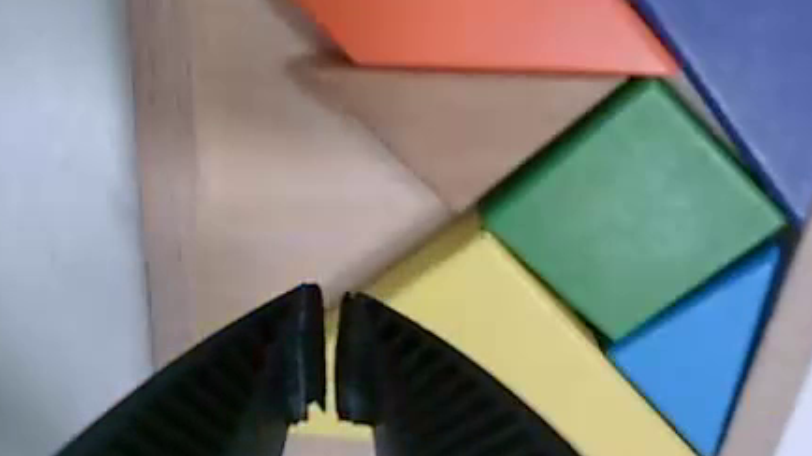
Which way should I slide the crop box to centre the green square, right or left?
Right
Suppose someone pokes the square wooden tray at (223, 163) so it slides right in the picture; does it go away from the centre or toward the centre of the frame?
Toward the centre
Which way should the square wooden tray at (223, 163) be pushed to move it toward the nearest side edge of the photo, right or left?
Left
